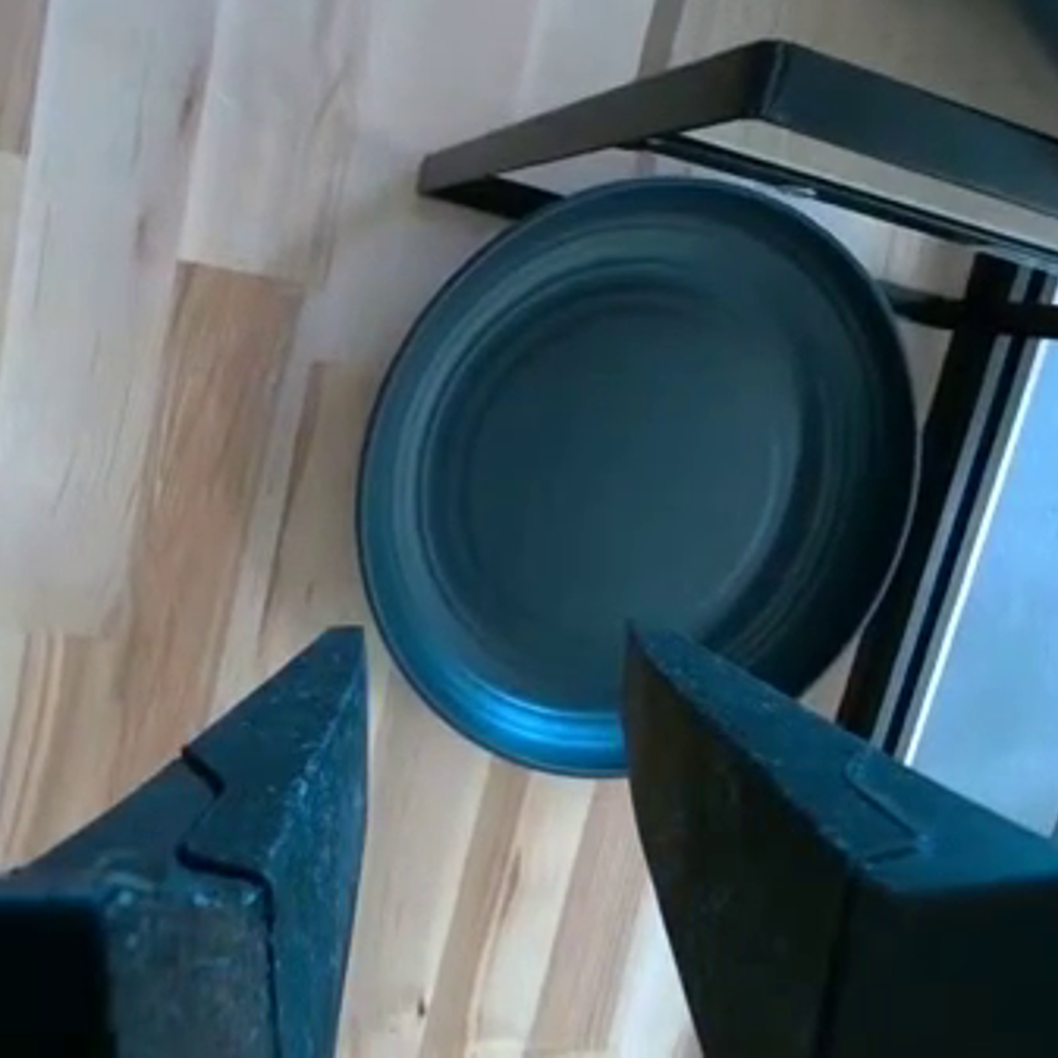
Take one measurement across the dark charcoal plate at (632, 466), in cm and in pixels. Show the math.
Real span ≈ 19.3 cm
Edge pixels: (369, 590), (899, 344)
Span in pixels = √((899 − 369)² + (590 − 344)²) = 584 px
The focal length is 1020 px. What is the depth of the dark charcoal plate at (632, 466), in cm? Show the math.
Distance from the camera = focal length × real span / span in pixels = 1020 × 19.3 / 584 = 33.7 cm
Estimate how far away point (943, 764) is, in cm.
157.3
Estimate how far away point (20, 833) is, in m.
0.326
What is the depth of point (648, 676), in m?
0.095
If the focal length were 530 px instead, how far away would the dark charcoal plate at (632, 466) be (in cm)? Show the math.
Distance from the camera = focal length × real span / span in pixels = 530 × 19.3 / 584 = 17.5 cm
